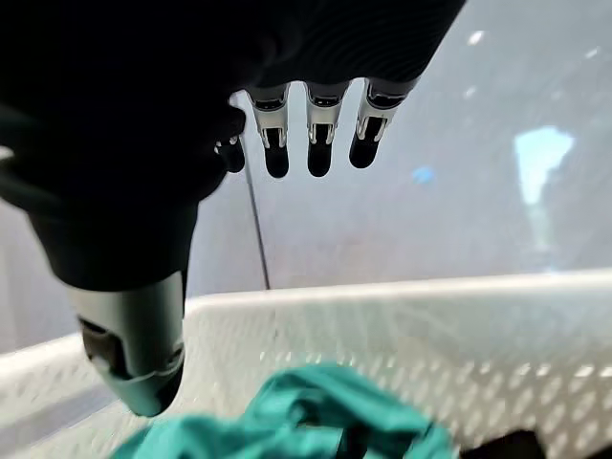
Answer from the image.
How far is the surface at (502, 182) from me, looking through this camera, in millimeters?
It's about 416mm away.
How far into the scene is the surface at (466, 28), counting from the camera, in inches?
That's 16.8in.
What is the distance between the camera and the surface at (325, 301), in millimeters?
It's about 265mm away.
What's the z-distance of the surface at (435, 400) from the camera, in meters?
The camera is 0.235m from the surface at (435, 400).
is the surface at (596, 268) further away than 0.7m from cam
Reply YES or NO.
NO
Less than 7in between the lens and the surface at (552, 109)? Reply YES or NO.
NO
